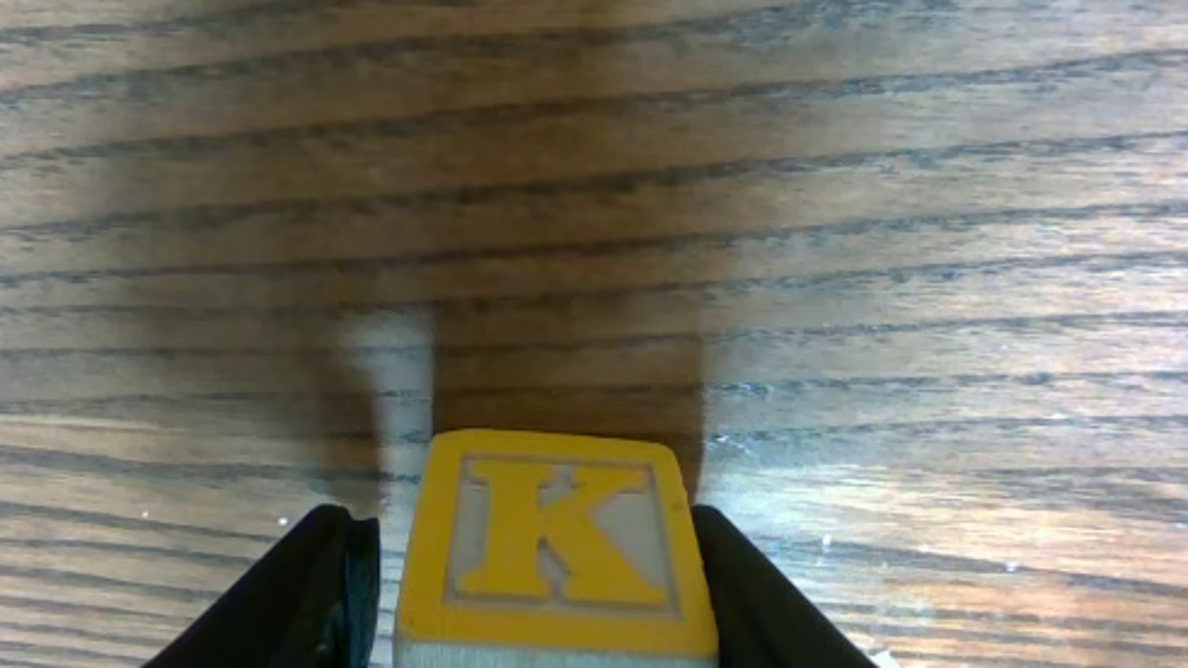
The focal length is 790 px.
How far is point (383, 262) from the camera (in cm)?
8.8
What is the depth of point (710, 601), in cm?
7.9
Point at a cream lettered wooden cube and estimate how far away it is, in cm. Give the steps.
Position in the image: (555, 613)
Edge pixels: (407, 568), (700, 568)
Span in the image = 700 - 407 = 293 px
True span ~ 2.9 cm
Depth = focal length * true span / span in the image = 790 * 2.9 / 293 = 7.8 cm
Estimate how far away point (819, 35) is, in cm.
7.5
